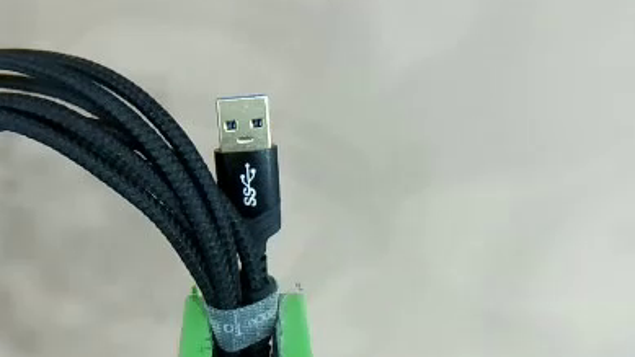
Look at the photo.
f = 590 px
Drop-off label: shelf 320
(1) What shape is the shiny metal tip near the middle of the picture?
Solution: The metal tip is rectangular.
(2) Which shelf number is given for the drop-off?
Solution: Shelf 320
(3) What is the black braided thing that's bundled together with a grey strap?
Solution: It is a USB cable.
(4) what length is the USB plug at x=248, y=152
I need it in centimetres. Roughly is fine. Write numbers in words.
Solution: three centimetres
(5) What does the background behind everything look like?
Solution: A plain, pale greyish-beige surface
